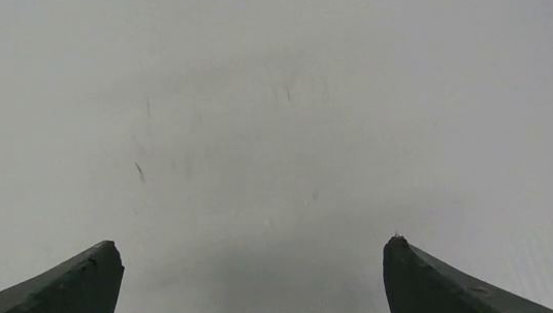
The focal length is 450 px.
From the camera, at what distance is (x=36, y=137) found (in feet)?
0.890

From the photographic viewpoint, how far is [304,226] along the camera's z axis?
0.777 feet

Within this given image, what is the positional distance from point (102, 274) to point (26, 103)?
20.1 centimetres

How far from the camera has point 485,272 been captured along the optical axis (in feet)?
0.730

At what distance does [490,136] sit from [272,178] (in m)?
0.118

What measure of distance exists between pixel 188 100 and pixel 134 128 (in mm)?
36

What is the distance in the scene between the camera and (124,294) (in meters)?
0.235

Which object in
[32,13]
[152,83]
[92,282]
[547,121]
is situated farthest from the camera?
[32,13]

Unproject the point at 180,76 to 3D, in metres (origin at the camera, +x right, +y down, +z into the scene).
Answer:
(-0.059, -0.048, 0.274)

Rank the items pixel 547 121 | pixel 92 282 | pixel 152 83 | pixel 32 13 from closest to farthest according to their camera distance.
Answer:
pixel 92 282 → pixel 547 121 → pixel 152 83 → pixel 32 13

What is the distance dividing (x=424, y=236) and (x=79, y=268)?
0.574 ft

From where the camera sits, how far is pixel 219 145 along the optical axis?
0.843 ft

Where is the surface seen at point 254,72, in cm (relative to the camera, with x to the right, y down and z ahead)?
(-1.4, -4.9, 27.0)

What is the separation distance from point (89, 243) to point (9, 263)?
50 millimetres

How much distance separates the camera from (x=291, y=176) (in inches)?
9.70

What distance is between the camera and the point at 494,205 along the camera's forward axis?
232 millimetres

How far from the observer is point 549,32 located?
261 mm

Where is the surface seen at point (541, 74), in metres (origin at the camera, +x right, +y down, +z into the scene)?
(0.144, -0.044, 0.253)

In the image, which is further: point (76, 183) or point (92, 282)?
point (76, 183)

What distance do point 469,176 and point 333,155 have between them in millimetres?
71

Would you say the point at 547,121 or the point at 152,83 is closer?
the point at 547,121

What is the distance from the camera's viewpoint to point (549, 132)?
242 millimetres

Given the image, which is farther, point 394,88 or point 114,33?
point 114,33
